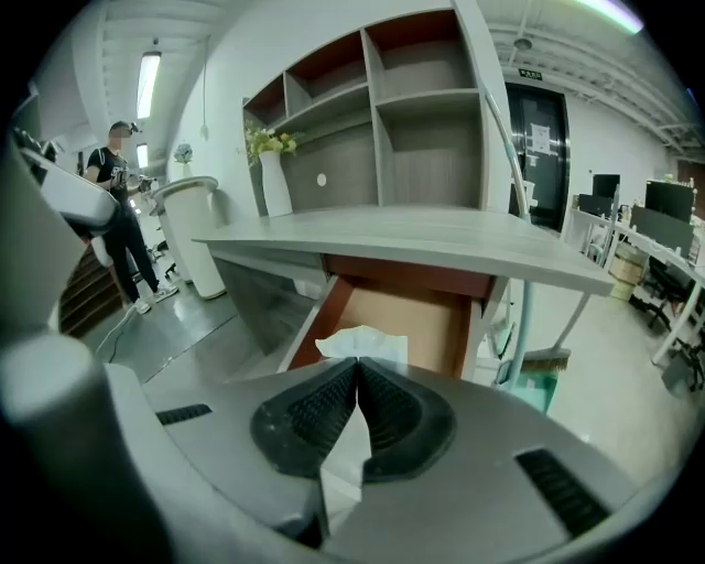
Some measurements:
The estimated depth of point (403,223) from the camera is 20.4 cm.
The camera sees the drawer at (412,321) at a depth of 22.6 cm.
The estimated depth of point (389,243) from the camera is 13.0 cm.
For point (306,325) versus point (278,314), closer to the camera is point (306,325).
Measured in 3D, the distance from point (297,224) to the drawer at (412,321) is 26.7 cm.
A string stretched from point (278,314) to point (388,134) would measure 85.7 cm.
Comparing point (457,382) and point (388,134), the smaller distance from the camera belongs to point (457,382).
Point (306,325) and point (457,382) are 17.8 cm apart.
